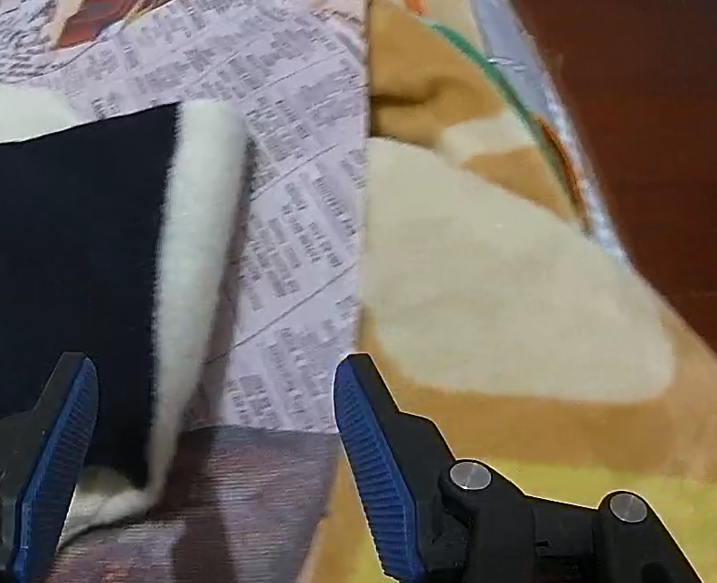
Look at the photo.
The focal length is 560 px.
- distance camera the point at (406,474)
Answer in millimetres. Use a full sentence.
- The camera sees the point at (406,474) at a depth of 87 millimetres.
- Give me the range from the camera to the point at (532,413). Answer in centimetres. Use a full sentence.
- In camera coordinates, the point at (532,413) has a depth of 17.9 centimetres.
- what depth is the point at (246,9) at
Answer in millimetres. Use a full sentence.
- In this image, the depth of the point at (246,9) is roughly 292 millimetres.
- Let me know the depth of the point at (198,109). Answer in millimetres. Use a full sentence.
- In camera coordinates, the point at (198,109) has a depth of 209 millimetres.
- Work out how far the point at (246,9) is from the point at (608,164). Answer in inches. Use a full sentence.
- Taking depth into account, the point at (246,9) and the point at (608,164) are 36.0 inches apart.
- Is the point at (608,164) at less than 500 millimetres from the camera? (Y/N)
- N.
